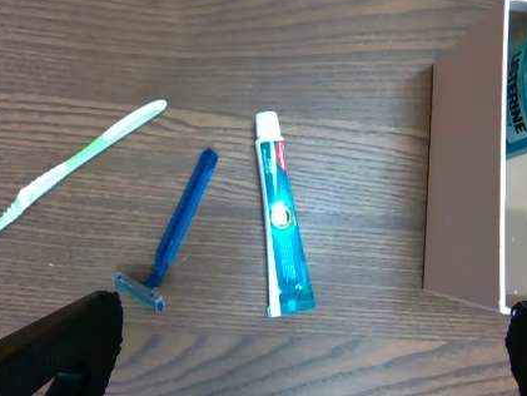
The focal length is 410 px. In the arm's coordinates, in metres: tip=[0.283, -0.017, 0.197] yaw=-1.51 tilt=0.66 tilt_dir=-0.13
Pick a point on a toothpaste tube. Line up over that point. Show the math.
Toothpaste tube: at (291, 295)
Going straight down, the gripper lands at: (269, 271)
Offset right in the picture ≈ 0.016 m
Offset up in the picture ≈ -0.016 m
Picture right, in the arm's axes = (cos(yaw), sin(yaw)) = (cos(-1.51), sin(-1.51)) = (0.061, -0.998)
Picture up, in the arm's axes = (-sin(yaw), cos(yaw)) = (0.998, 0.061)
Move = offset right × picture right + offset up × picture up = 0.016 × (0.061, -0.998) + (-0.016) × (0.998, 0.061) = (-0.015, -0.017) m
Goal = tip + move = (0.283, -0.017) + (-0.015, -0.017) = (0.268, -0.034) m
Distance to move = √((-0.015)² + (-0.017)²) = 0.023 m
Lined up to begin with (within 0.02 m)? 0.023 ≥ 0.02, so no
